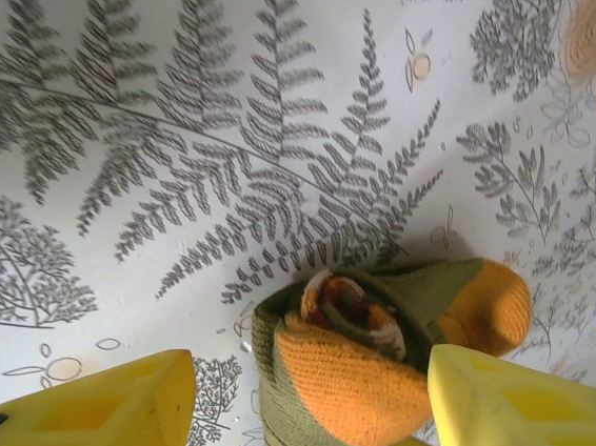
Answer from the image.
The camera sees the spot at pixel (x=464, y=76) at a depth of 0.141 metres.
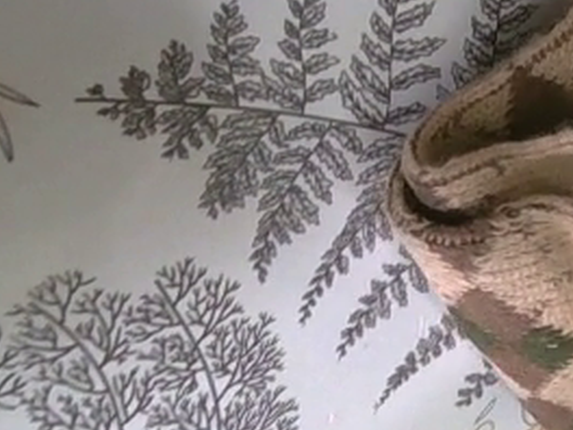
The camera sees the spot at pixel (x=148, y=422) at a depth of 0.137 metres.
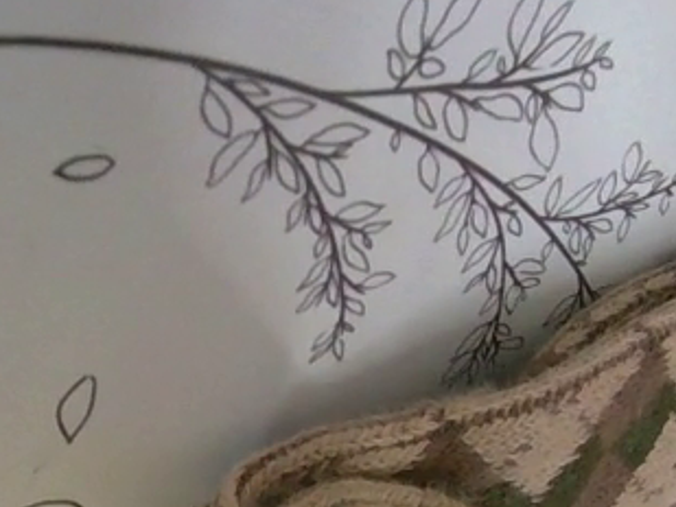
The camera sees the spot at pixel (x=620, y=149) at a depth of 0.093 metres.
